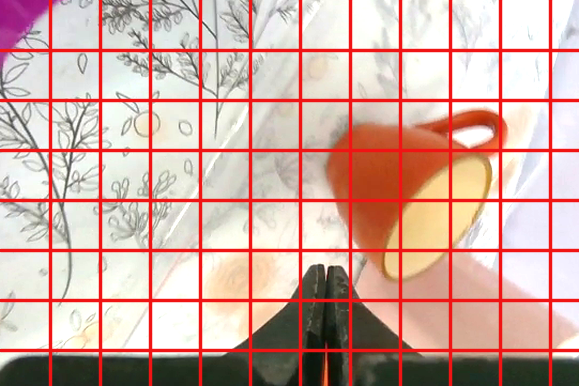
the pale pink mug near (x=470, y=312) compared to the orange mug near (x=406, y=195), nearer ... The orange mug.
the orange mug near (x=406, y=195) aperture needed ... 0.067 m.
